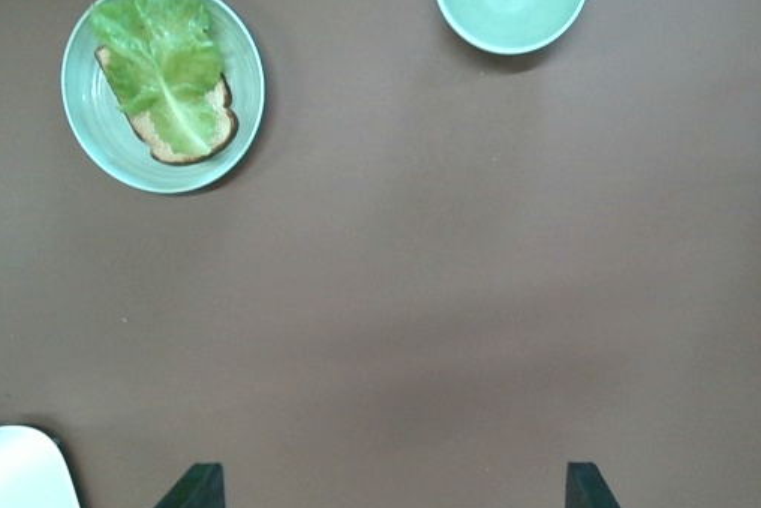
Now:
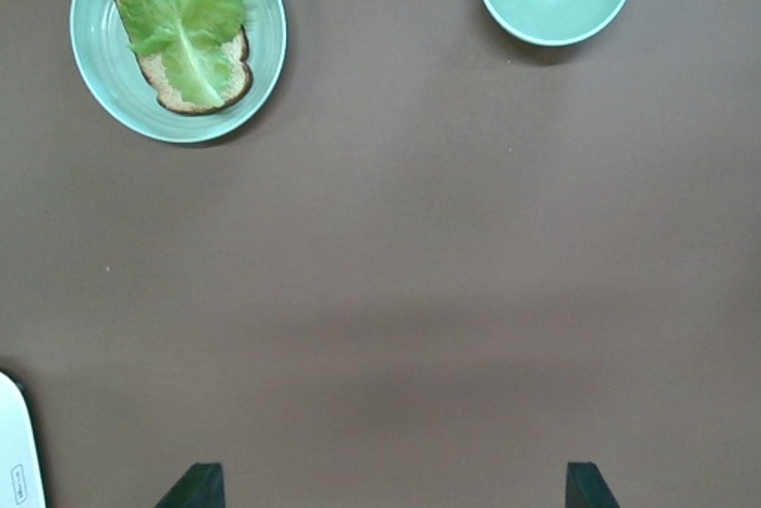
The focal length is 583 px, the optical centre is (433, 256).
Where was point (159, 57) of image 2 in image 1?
[148, 114]
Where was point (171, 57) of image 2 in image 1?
[158, 113]
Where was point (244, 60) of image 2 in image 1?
[228, 106]
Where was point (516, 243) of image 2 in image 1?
[511, 249]
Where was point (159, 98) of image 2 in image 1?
[152, 152]
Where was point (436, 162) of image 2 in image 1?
[423, 180]
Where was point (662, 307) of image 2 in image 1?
[666, 295]
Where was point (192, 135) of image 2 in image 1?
[187, 184]
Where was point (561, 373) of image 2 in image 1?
[572, 372]
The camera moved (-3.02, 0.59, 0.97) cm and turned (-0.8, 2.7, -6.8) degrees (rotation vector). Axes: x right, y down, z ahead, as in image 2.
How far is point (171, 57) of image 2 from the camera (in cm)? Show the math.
Match in image 1: (158, 113)
Lens distortion: small
Corrected for the turn = (158, 113) rotated by (0.8, -2.7, 6.8) degrees = (143, 67)
Parallax in x = 143 - 171 = -28 px
Pixels from centre = 143 - 433 = -290 px
Depth = (focal length * move right - pixels from centre * move ahead) / parallax = (583 * (-3.02) - (-290) * 0.97) / (-28) = (-1760.66 - (-281.3)) / (-28) = -1479.36 / (-28) = 52.8 cm
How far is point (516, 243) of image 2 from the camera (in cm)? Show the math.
Match in image 1: (511, 249)
Lens distortion: small
Corrected for the turn = (511, 249) rotated by (0.8, -2.7, 6.8) degrees = (484, 249)
Parallax in x = 484 - 516 = -32 px
Pixels from centre = 484 - 433 = 51 px
Depth = (focal length * move right - pixels from centre * move ahead) / parallax = (583 * (-3.02) - 51 * 0.97) / (-32) = (-1760.66 - 49.47) / (-32) = -1810.13 / (-32) = 56.6 cm
